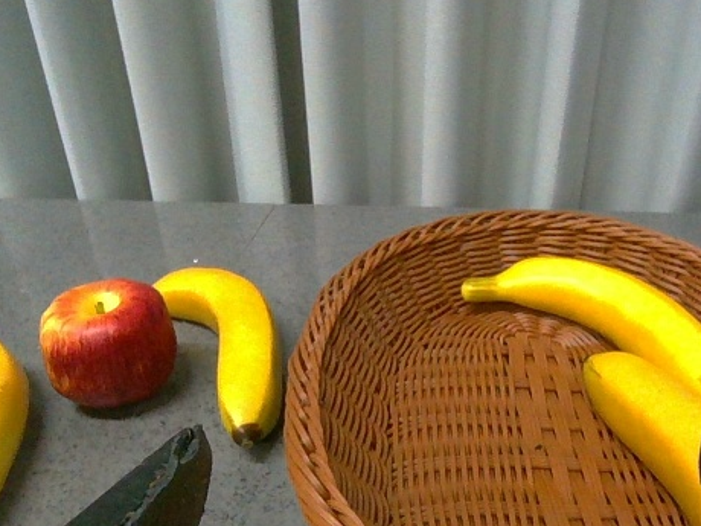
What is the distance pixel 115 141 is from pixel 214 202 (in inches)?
4.68

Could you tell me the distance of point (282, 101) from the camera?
2.032ft

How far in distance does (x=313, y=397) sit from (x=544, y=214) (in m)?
0.237

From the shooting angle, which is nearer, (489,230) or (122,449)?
(122,449)

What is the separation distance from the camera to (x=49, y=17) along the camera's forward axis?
595mm

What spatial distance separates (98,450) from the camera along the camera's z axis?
0.324 m

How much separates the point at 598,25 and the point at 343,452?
1.588 ft

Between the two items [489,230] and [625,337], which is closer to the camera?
[625,337]

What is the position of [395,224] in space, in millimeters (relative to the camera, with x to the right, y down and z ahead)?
(44, -36, 591)

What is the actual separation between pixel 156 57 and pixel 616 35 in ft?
1.457

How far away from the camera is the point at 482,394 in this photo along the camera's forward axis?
13.24 inches

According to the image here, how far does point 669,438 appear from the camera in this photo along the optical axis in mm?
258

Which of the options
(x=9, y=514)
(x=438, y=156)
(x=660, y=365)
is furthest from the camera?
(x=438, y=156)

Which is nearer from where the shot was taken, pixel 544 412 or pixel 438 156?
pixel 544 412

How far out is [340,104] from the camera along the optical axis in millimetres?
613

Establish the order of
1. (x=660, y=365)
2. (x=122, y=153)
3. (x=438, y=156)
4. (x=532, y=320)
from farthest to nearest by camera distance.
(x=122, y=153) > (x=438, y=156) > (x=532, y=320) > (x=660, y=365)

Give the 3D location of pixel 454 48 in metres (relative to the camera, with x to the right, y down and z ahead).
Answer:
(0.098, -0.199, 0.572)

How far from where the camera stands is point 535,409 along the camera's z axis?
323 millimetres

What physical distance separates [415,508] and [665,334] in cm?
16.9

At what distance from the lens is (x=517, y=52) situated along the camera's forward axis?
60.1cm

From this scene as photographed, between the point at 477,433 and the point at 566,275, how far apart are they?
0.428ft

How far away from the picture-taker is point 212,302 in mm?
396

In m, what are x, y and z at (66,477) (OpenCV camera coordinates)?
(-0.143, 0.109, 0.307)
